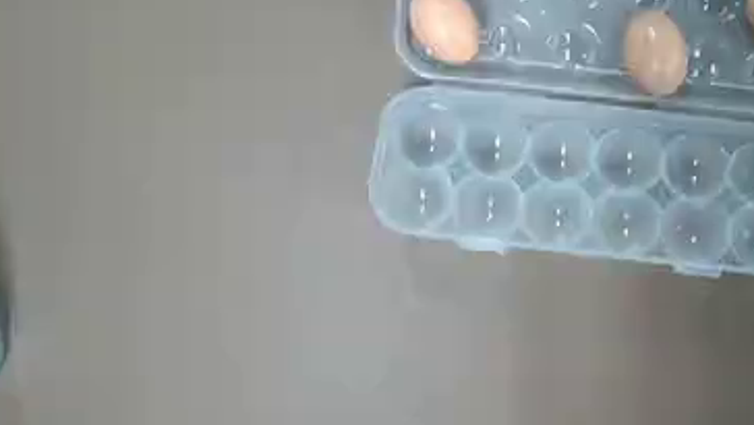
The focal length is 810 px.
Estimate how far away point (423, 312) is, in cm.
61.7
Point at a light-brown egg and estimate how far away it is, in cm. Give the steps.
Pixel: (655, 42)
Endpoints: (655, 11), (655, 94)
Span in the image = 94 - 11 = 83 px
Real span: about 5.7 cm
Depth = focal length * real span / span in the image = 810 * 5.7 / 83 = 55.6 cm
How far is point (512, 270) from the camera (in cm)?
60.9
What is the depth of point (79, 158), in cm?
60.7
